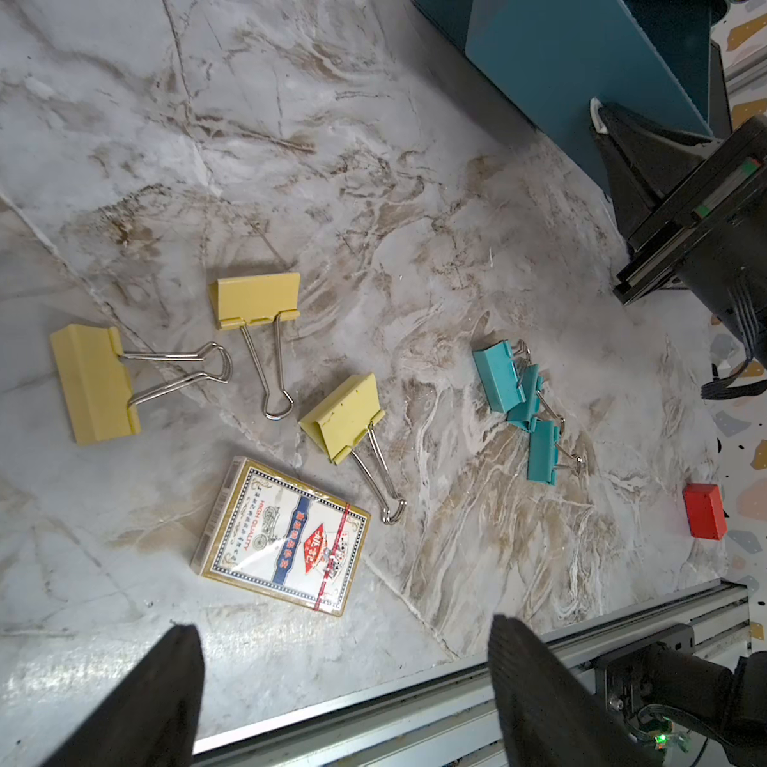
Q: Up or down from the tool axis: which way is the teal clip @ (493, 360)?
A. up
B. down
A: B.
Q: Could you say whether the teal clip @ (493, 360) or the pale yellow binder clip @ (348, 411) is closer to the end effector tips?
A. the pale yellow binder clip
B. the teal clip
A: A.
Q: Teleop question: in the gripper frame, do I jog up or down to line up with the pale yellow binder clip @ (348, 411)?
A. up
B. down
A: B.
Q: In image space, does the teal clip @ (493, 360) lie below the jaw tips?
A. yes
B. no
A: B.
